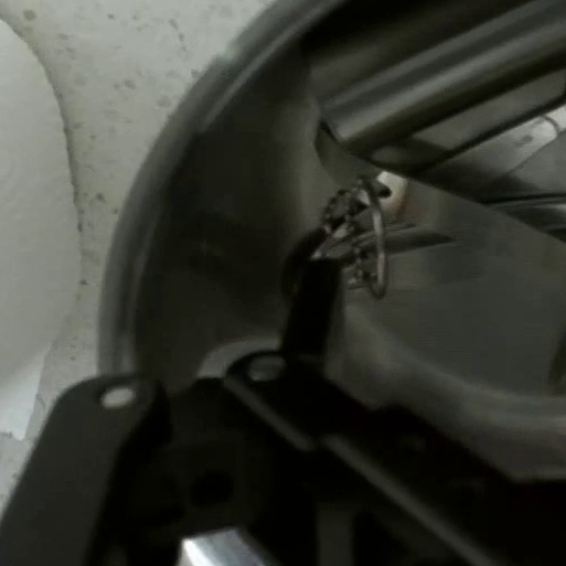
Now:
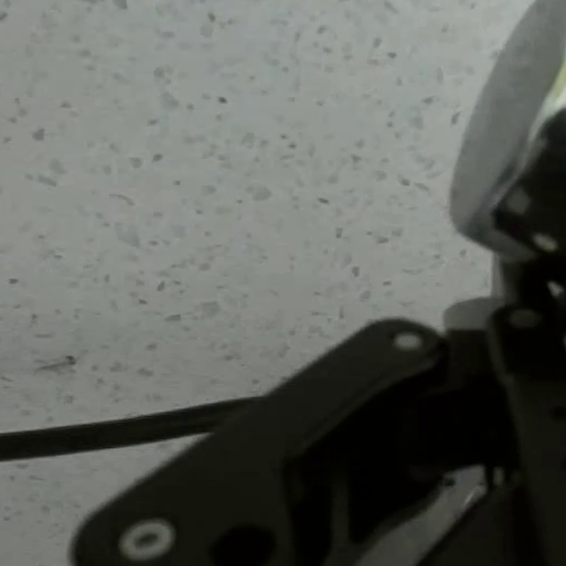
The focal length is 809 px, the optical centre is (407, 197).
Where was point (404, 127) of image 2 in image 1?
out of view
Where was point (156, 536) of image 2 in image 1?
on the gripper
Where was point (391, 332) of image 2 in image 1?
on the gripper
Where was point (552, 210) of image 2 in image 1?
moved
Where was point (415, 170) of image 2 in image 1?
out of view
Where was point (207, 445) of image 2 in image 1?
on the gripper
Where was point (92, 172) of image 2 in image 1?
out of view
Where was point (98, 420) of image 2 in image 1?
out of view
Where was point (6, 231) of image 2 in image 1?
out of view
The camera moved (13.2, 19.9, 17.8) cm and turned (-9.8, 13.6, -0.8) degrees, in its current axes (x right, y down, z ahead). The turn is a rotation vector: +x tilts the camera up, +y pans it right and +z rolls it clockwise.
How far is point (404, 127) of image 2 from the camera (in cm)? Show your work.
Match in image 1: out of view, so can't triangulate
Depth ≈ 21.7 cm
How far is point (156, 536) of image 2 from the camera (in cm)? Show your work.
Match in image 1: it moves with the camera, so can't triangulate
Depth ≈ 8.3 cm
